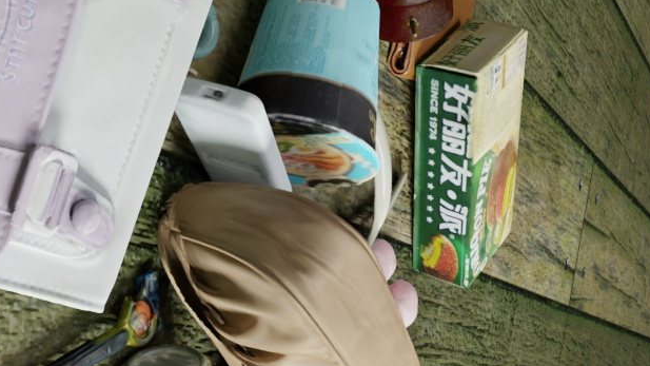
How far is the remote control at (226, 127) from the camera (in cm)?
59.7
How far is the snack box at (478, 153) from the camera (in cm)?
93.1
